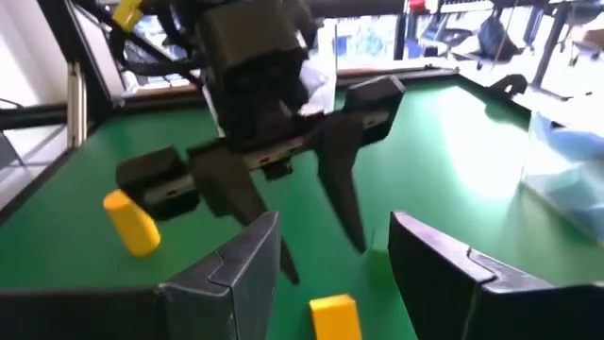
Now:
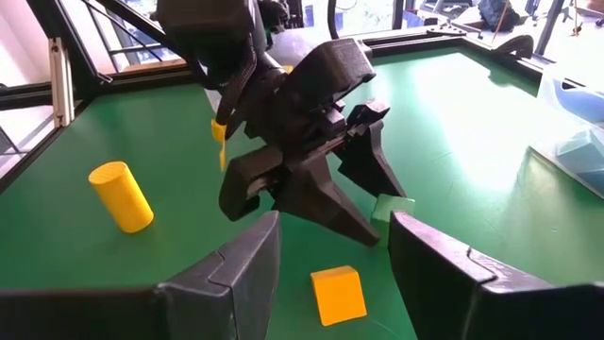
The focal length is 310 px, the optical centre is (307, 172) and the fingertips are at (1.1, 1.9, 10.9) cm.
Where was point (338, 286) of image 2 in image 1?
[335, 314]
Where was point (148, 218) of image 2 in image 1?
[155, 243]
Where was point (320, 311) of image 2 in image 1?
[317, 338]
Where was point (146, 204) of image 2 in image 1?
[155, 229]
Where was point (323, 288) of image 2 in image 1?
[321, 316]
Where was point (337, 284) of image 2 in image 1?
[335, 312]
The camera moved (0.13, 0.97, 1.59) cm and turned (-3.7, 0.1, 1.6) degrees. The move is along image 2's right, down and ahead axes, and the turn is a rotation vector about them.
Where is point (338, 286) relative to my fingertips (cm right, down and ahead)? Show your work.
Same point in image 1: (335, 314)
Lens distortion: small
Without the rotation = (335, 314) rotated by (3.7, -0.1, -1.6) degrees = (337, 290)
Disparity in y = 290 - 286 = 4 px, too small to triangulate
Estimated depth: about 20.3 cm
Right of the camera = (x - centre x) * depth / focal length = (338 - 307) * 20.3 / 310 = 2.0 cm
Down from the camera = (y - centre y) * depth / focal length = (286 - 172) * 20.3 / 310 = 7.5 cm
From the fingertips = (right, down, depth) - fingertips = (2.0, 7.5, 20.3) - (1.1, 1.9, 10.9) = (0.9, 5.6, 9.4) cm
Between the fingers? no
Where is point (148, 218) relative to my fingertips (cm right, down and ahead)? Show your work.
Same point in image 1: (155, 243)
Lens distortion: small
Without the rotation = (155, 243) rotated by (3.7, -0.1, -1.6) degrees = (158, 226)
Disparity in x = 158 - 148 = 10 px
Pixels from centre = 158 - 307 = -149 px
Depth = (focal length * move right - pixels from centre * move ahead) / disparity = (310 * 0.13 - (-149) * 1.59) / 10 = (40.3 - (-236.91)) / 10 = 277.21 / 10 = 27.7 cm
Right of the camera: about -14.4 cm
Down from the camera: about 4.2 cm
From the fingertips = (right, down, depth) - fingertips = (-14.4, 4.2, 27.7) - (1.1, 1.9, 10.9) = (-15.5, 2.3, 16.8) cm
Between the fingers? no
